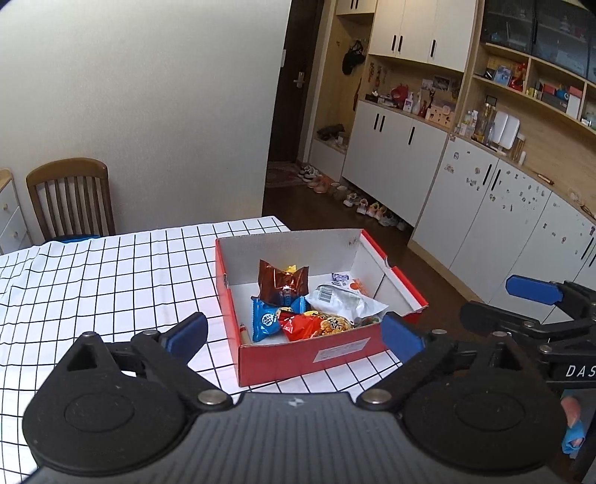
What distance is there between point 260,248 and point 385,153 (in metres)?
2.016

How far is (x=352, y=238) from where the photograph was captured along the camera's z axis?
538 millimetres

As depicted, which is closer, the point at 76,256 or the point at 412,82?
the point at 76,256

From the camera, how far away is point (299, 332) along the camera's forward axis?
38.7 cm

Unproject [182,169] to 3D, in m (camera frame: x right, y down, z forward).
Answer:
(-0.522, -0.369, 1.182)

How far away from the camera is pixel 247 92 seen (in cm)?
111.3

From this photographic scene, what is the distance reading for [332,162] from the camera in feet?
9.217

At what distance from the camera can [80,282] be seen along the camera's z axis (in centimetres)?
42.9

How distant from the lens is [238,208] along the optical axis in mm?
1466

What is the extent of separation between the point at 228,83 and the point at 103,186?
0.686 metres

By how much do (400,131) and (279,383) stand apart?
7.004 feet

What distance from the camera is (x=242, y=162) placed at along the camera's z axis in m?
1.316

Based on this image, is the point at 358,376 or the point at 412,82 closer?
the point at 358,376

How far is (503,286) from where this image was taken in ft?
4.693

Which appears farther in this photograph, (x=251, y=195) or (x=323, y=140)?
(x=323, y=140)

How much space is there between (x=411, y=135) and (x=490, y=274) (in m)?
1.172

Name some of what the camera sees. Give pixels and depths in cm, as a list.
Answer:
- red cardboard box (309, 357): 34.3 cm
- white-silver packet (343, 302): 45.0 cm
- blue packet (266, 320): 41.2 cm
- checked tablecloth (112, 283): 44.8 cm
- wooden chair (71, 197): 92.9 cm
- small purple candy (340, 277): 56.6 cm

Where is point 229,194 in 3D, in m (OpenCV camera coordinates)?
(-0.336, -0.279, 1.388)
